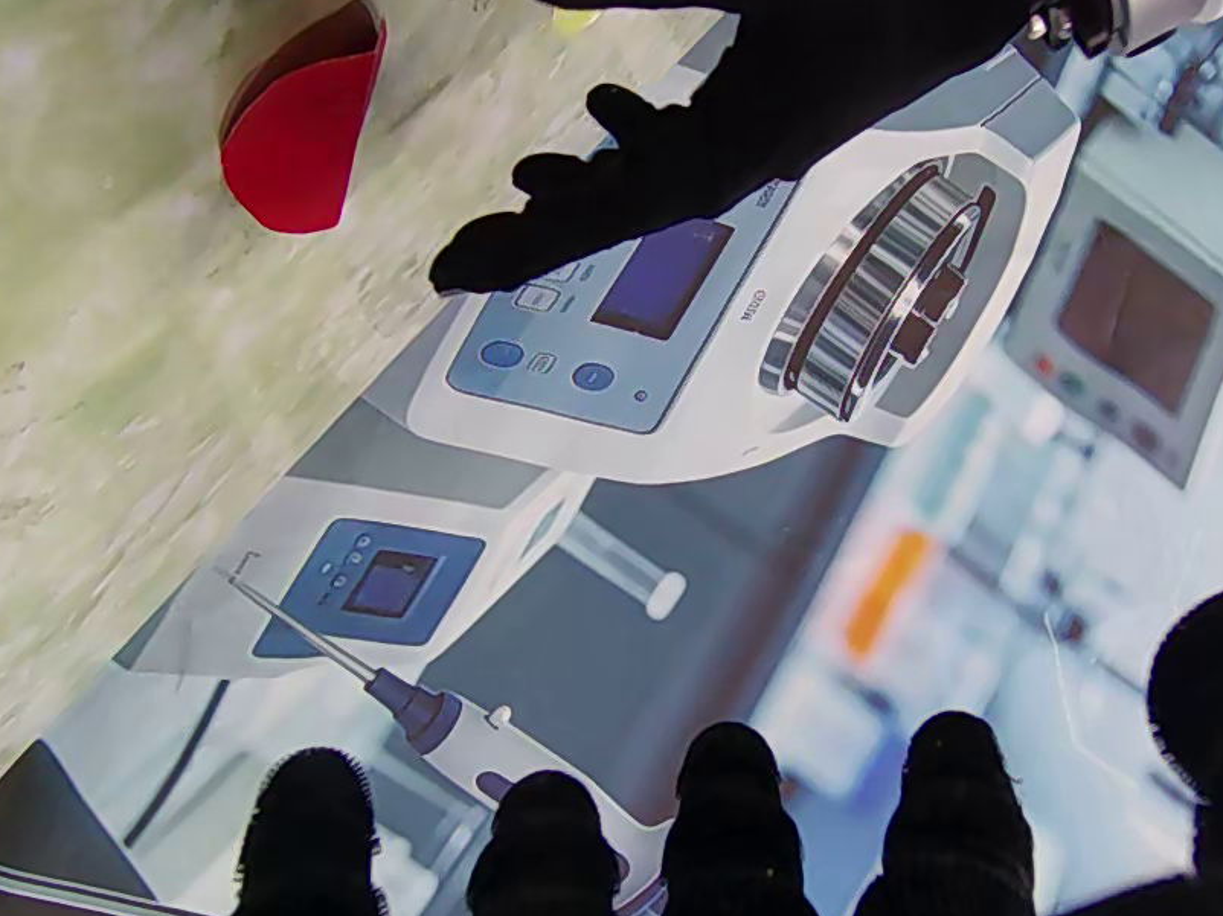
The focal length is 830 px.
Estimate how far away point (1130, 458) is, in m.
0.79
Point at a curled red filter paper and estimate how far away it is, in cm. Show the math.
Location: (299, 122)
Opposite edges: (266, 228), (320, 18)
Apparent size = sqrt((320 - 266)**2 + (228 - 18)**2) = 217 px
Actual size ~ 6.9 cm
Distance = focal length * actual size / apparent size = 830 * 6.9 / 217 = 26.4 cm
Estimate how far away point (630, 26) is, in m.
0.52
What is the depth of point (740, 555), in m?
0.64
